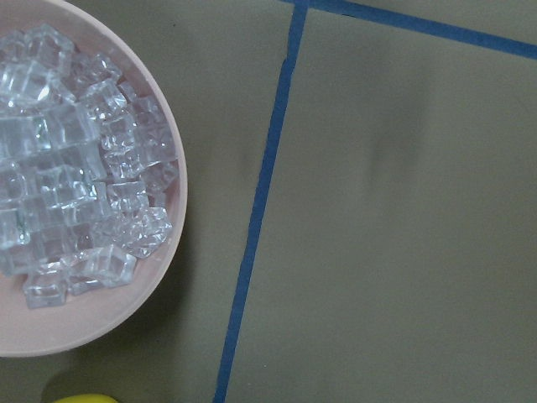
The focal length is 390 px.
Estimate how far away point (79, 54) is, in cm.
24.3
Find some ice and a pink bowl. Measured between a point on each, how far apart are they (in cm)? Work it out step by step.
Ice: pixel (45, 285), depth: about 26.4 cm
Pink bowl: pixel (45, 331), depth: about 24.1 cm
Difference in the image plane: about 2.7 cm
Depth difference = 26.4 - 24.1 = 2.3 cm
Straight-line distance = sqrt(difference in the image plane^2 + depth difference^2) = sqrt(2.7^2 + 2.3^2) = 3.5 cm
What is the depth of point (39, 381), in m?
0.328
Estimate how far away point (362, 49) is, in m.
0.291
